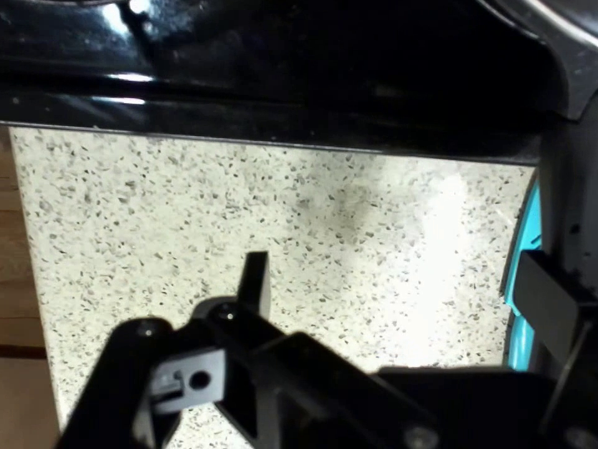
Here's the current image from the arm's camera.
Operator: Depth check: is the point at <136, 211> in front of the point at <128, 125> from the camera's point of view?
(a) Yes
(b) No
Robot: (b)
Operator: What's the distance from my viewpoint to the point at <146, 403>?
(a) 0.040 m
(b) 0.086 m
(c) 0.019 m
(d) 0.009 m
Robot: (b)
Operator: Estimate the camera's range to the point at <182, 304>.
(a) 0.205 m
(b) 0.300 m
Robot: (b)
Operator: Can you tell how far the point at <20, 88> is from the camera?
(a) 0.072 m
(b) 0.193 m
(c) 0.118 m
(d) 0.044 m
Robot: (b)
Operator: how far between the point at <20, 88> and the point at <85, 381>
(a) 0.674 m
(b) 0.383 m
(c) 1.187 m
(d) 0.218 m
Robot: (d)
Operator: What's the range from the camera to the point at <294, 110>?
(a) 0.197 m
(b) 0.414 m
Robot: (a)
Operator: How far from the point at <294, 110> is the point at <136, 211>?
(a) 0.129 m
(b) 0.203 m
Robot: (a)
